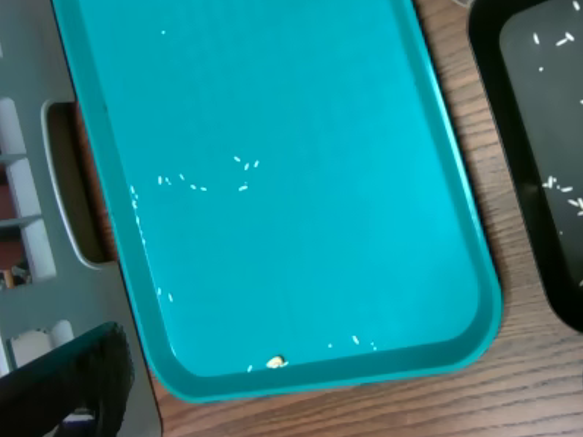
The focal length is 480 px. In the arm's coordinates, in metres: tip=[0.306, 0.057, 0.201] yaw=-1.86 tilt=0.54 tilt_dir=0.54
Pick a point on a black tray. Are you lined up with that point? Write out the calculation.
Black tray: pixel (539, 248)
Spot straight below the gripper: (497, 210)
Error right in the image ≈ 0.025 m
Error up in the image ≈ -0.019 m
Image right, in the arm's axes = (cos(yaw), sin(yaw)) = (cos(-1.86), sin(-1.86)) = (-0.285, -0.958)
Image up, in the arm's axes = (-sin(yaw), cos(yaw)) = (0.958, -0.285)
Move = error right × image right + error up × image up = 0.025 × (-0.285, -0.958) + (-0.019) × (0.958, -0.285) = (-0.025, -0.019) m
New position = tip + move = (0.306, 0.057) + (-0.025, -0.019) = (0.281, 0.038) m
Distance to move = √((-0.025)² + (-0.019)²) = 0.031 m
Lined up (within 0.02 m)? 0.031 ≥ 0.02, so no
